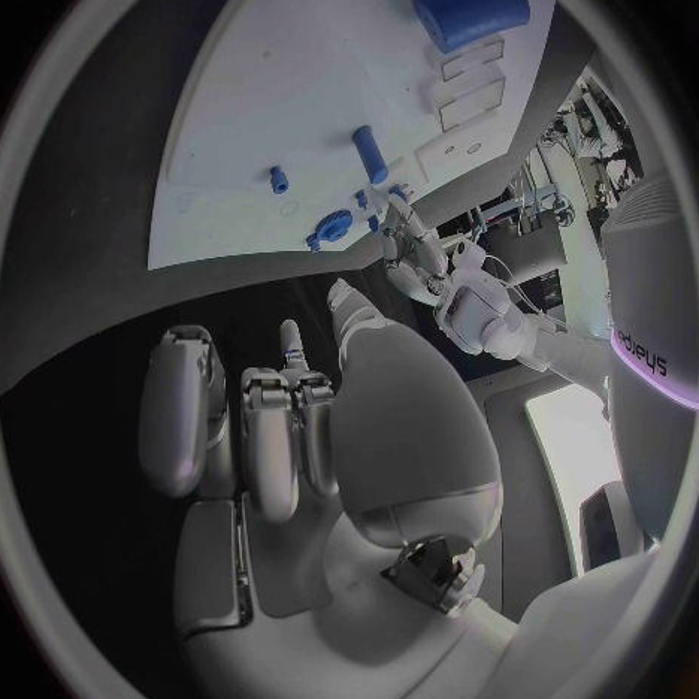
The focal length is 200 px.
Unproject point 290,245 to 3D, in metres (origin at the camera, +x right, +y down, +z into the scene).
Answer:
(-0.093, -0.132, 0.293)

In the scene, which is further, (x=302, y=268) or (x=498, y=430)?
(x=498, y=430)

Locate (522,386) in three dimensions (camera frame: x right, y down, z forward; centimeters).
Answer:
(224.4, 38.0, 202.7)

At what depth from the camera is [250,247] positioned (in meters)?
0.232

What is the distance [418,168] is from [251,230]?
229 millimetres

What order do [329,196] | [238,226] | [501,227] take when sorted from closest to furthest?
[238,226]
[329,196]
[501,227]

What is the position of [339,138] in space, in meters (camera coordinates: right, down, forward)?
(-0.007, -0.130, 0.121)

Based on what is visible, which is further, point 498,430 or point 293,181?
point 498,430

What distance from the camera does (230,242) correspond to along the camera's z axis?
0.641ft

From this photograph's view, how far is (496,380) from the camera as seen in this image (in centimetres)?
233.6

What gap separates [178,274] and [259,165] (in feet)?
0.554

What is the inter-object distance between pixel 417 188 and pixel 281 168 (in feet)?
0.810

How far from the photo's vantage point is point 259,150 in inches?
3.84

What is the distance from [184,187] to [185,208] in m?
0.019

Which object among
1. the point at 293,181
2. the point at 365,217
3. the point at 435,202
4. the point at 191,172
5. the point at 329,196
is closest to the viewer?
the point at 191,172

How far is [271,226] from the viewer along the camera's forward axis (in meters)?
0.215

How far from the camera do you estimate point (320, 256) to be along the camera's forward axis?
437mm

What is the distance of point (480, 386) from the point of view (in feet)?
7.895

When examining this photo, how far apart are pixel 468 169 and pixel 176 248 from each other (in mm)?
433

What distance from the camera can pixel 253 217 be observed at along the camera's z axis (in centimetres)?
17.9

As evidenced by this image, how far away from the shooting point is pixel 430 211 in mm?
459

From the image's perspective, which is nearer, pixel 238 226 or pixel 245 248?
pixel 238 226

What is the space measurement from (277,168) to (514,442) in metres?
2.493
